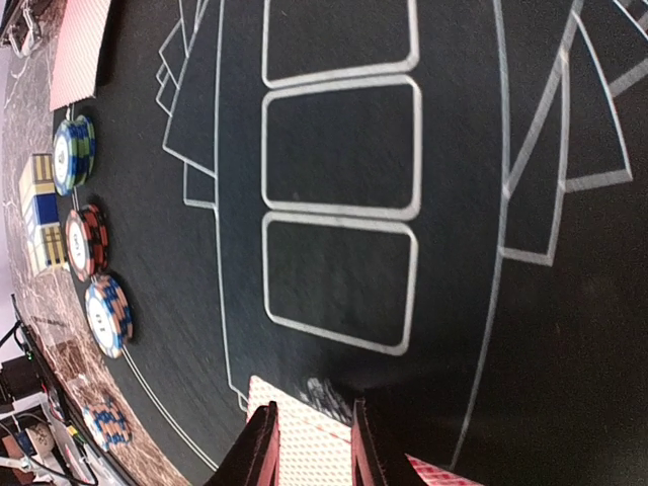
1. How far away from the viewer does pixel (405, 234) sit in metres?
0.080m
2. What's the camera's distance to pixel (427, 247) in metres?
0.077m
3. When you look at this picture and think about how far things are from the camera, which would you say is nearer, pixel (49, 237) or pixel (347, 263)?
pixel (347, 263)
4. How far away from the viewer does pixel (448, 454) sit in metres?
0.081m
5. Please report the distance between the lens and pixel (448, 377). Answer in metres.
0.079m
